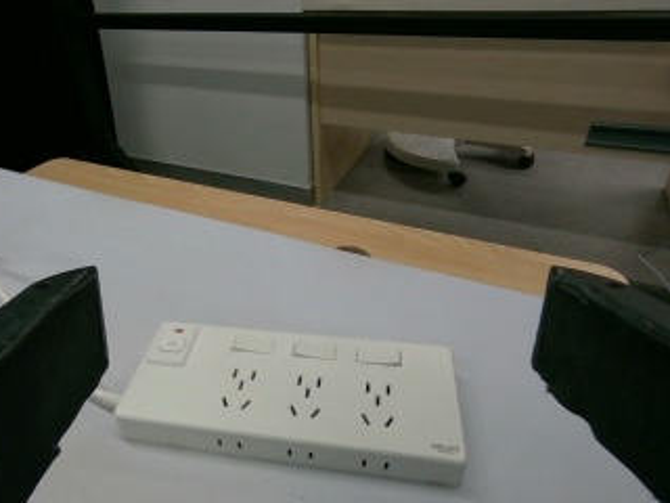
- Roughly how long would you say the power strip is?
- close to 208 mm
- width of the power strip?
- My estimate is 87 mm.
